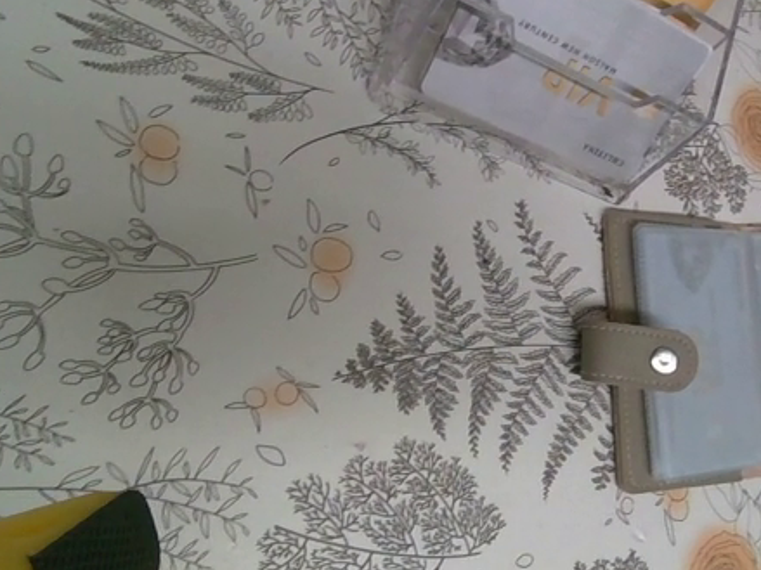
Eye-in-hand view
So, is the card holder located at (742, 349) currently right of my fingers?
Yes.
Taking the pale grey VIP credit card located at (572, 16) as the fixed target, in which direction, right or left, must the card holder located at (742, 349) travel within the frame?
Left.
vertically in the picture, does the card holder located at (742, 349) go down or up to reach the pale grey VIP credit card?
Up.
